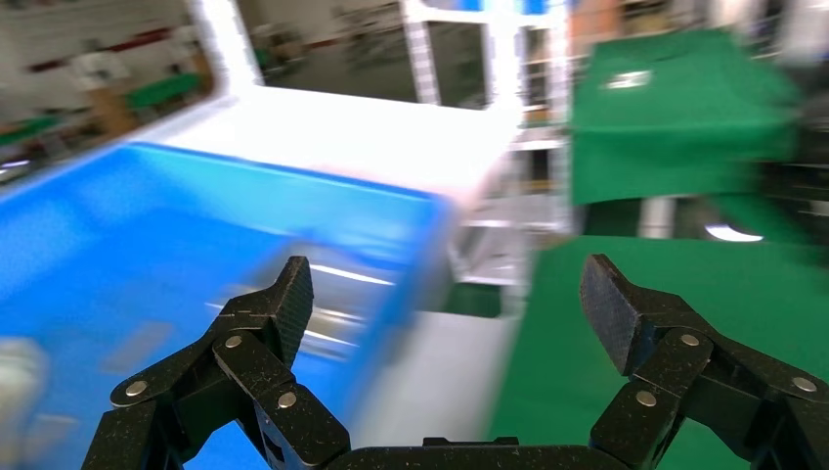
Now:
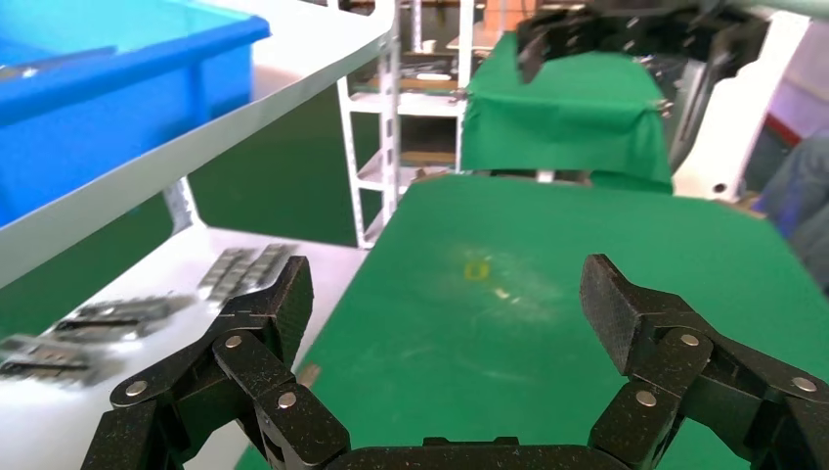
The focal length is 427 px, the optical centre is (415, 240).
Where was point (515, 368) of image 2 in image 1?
out of view
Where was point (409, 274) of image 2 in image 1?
[561, 369]
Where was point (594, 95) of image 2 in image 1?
[715, 114]
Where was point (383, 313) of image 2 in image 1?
[545, 419]
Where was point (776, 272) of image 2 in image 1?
out of view
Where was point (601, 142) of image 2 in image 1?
[727, 164]
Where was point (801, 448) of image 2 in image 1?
on the gripper
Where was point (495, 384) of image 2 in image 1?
out of view
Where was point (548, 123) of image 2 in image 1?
[662, 150]
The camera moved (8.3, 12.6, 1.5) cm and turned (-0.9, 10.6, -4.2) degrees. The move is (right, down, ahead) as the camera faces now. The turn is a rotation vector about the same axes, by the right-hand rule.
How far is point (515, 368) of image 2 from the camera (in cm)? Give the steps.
In image 1: out of view, so can't triangulate
Estimated depth ≈ 45.0 cm
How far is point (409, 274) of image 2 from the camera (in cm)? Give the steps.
In image 1: (561, 369)
Lens distortion: small
Without the rotation = (561, 369) rotated by (0.9, -10.6, 4.2) degrees = (468, 364)
Parallax in y = 364 - 274 = 90 px
Pixels from centre = 364 - 240 = 124 px
Depth = (focal length * move down - pixels from centre * move ahead) / parallax = (427 * 12.6 - 124 * 1.5) / 90 = (5380.2 - 186) / 90 = 5194.2 / 90 = 57.7 cm
